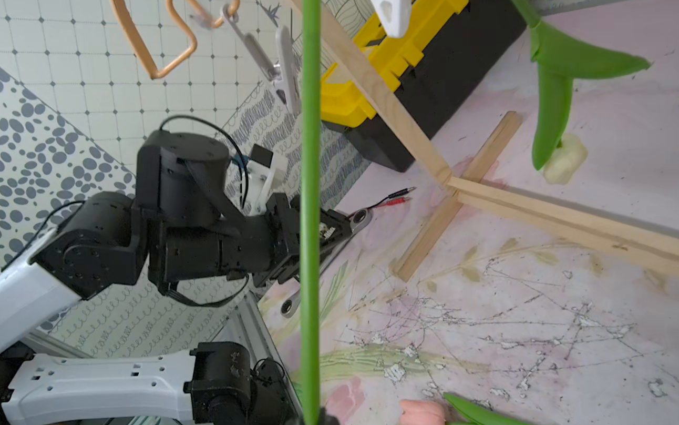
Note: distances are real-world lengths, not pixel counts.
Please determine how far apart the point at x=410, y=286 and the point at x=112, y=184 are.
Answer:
~52.2cm.
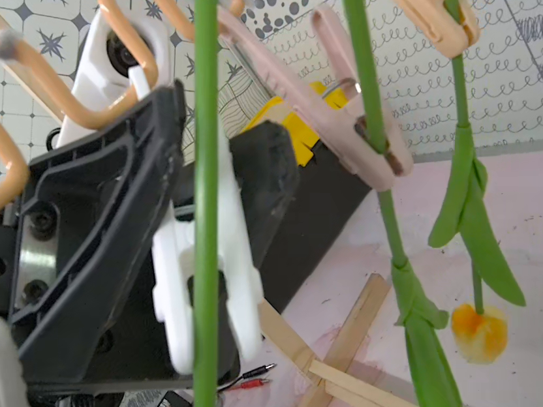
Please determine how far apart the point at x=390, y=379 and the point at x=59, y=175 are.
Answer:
~41.6cm.
